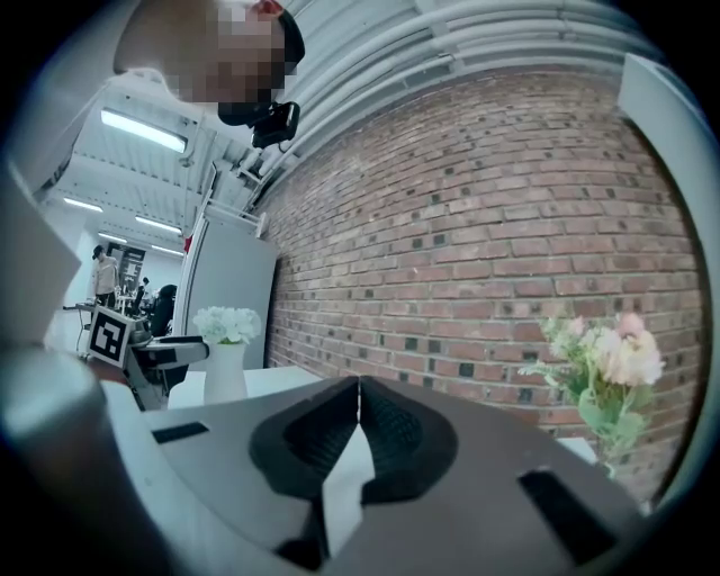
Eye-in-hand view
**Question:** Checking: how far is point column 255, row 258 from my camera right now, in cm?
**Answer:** 99.2 cm

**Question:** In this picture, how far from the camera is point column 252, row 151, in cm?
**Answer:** 139.2 cm

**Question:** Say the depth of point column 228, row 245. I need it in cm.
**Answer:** 84.4 cm

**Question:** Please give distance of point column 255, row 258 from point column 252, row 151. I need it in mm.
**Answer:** 1485 mm

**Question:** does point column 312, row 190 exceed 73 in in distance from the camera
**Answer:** no

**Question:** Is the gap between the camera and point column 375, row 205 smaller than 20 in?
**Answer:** no

